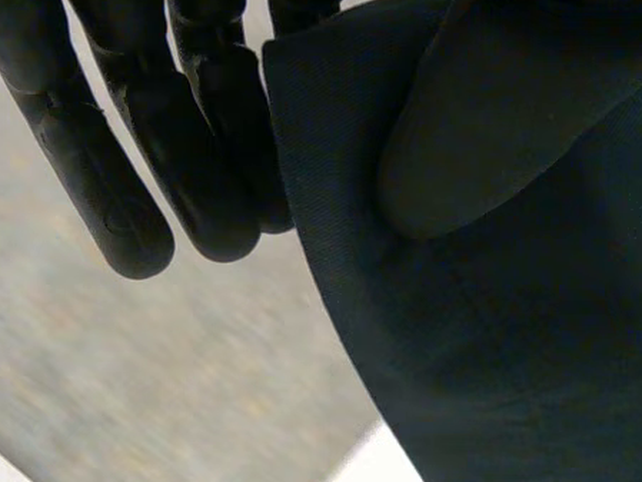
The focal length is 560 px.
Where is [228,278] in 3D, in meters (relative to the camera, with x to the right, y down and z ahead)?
(-0.124, 0.050, 0.740)

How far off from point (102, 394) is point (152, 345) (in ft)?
0.293

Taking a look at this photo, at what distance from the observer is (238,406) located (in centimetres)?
73.7

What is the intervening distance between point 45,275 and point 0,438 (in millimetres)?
215

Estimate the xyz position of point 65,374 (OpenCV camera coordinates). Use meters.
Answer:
(-0.329, 0.171, 0.694)

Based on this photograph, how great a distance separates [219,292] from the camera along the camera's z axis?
0.737 metres

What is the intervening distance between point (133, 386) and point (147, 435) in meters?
0.067

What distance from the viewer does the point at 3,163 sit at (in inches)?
26.97

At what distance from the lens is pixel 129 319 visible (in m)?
0.712

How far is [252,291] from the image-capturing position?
746mm

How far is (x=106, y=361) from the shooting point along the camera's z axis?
705mm

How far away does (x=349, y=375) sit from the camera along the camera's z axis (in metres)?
0.773

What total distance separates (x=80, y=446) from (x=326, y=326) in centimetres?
35.8

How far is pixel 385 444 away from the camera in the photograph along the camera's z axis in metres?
0.724

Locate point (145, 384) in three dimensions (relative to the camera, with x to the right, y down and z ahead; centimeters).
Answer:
(-23.0, 18.7, 71.4)

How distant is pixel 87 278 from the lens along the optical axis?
703 mm

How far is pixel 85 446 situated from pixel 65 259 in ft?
0.801

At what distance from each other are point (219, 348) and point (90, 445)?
8.17 inches
